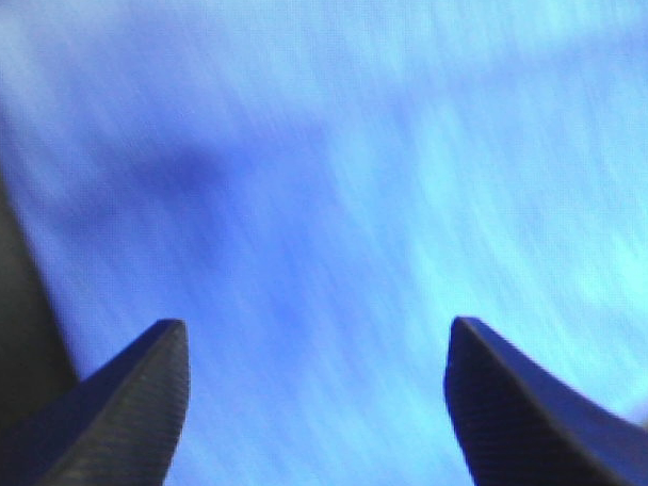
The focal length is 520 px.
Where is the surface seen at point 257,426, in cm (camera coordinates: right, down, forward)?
(-2.2, 6.2, 18.1)

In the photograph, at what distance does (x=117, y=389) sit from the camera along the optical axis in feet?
0.284

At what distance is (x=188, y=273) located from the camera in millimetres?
170

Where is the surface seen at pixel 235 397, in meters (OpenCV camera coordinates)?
(-0.030, 0.051, 0.178)

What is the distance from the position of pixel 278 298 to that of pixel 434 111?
97mm

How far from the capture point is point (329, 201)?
0.624 ft

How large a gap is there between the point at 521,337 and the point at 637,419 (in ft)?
0.276

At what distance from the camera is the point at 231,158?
17.5cm

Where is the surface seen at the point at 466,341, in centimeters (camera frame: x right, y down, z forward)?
(2.9, 2.0, 10.9)

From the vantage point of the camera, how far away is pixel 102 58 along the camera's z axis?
0.519ft

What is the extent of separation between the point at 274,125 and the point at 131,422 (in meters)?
0.118

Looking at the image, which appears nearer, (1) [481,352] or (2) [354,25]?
(1) [481,352]

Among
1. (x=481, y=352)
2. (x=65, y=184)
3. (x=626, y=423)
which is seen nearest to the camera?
(x=626, y=423)

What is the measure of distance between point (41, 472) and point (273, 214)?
0.408ft

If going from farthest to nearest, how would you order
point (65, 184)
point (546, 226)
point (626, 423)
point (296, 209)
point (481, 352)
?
1. point (546, 226)
2. point (296, 209)
3. point (65, 184)
4. point (481, 352)
5. point (626, 423)

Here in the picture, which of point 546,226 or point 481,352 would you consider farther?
point 546,226

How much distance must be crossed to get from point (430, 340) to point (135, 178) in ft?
0.409

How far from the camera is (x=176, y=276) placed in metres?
0.169

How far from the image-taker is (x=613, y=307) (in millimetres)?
251

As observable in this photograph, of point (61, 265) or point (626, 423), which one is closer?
point (626, 423)

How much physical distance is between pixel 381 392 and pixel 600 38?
0.191 m

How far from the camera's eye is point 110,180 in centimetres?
16.0

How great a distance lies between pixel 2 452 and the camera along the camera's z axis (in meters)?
0.069
